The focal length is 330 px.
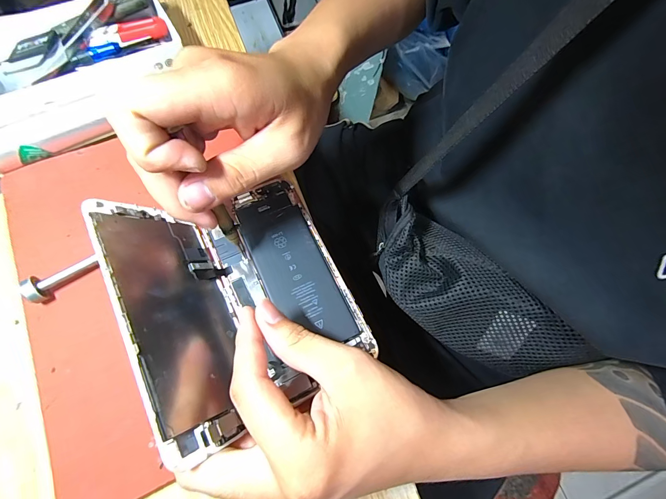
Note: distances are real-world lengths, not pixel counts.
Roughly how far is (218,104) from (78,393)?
19.6 cm

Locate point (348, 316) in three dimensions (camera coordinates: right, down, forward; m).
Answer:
(0.011, 0.047, 0.234)

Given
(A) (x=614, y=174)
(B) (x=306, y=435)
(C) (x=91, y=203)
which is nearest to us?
(B) (x=306, y=435)

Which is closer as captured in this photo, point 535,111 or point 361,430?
point 361,430

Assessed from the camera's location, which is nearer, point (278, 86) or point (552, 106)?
point (278, 86)

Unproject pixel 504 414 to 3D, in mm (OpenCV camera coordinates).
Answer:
(103, 99, 200)

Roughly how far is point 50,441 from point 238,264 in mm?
148

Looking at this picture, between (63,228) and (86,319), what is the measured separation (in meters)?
0.071

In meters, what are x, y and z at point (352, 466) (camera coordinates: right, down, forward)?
(0.009, 0.097, 0.148)

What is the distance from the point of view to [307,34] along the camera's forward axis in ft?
0.733

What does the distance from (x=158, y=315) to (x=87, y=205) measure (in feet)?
0.252

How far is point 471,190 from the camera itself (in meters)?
0.331

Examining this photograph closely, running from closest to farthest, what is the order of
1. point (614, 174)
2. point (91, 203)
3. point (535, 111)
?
point (91, 203), point (614, 174), point (535, 111)

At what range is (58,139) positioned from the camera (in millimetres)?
257

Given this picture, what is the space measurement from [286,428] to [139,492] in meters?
0.119

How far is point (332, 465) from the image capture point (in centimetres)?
14.4

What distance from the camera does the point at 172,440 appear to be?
150 millimetres

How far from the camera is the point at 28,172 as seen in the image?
0.258 meters

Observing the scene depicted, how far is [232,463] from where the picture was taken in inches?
6.22

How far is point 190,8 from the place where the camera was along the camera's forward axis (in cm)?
34.1

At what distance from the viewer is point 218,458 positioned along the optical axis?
0.521ft

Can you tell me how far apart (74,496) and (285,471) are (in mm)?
141

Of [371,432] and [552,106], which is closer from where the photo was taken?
[371,432]
